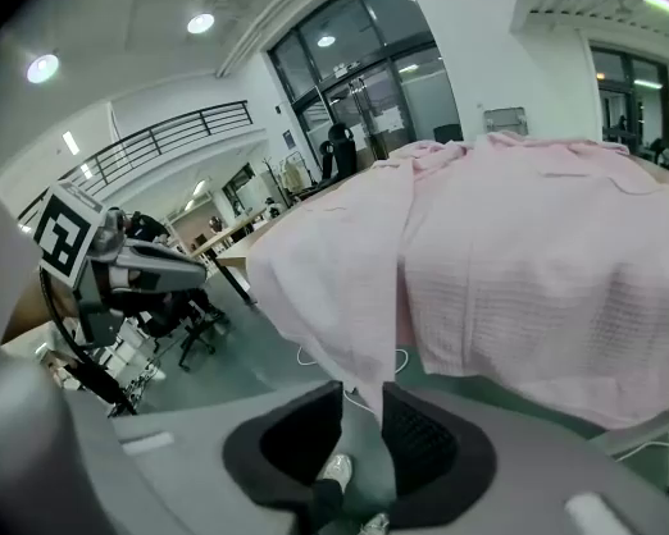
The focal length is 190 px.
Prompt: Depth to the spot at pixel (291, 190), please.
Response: About 510.8 centimeters

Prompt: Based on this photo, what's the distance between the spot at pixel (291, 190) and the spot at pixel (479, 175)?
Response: About 548.0 centimeters

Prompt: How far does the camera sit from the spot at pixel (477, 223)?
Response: About 10.7 centimeters

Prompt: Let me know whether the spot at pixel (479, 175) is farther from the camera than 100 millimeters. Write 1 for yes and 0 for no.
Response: 1

